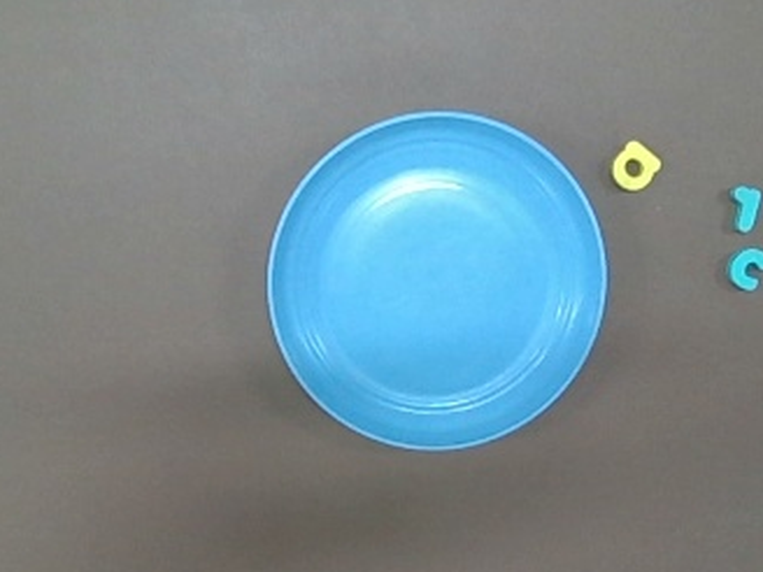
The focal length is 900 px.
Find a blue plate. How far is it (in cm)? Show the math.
Location: (436, 282)
Endpoints: (316, 402), (558, 160)
Size in pixels = sqrt((558 - 316)^2 + (402 - 160)^2) = 342 px
True size: about 19.8 cm
Depth = focal length * true size / size in pixels = 900 * 19.8 / 342 = 52.1 cm
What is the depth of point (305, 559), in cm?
59.5
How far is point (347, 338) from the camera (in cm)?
54.9
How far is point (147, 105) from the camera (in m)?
0.52
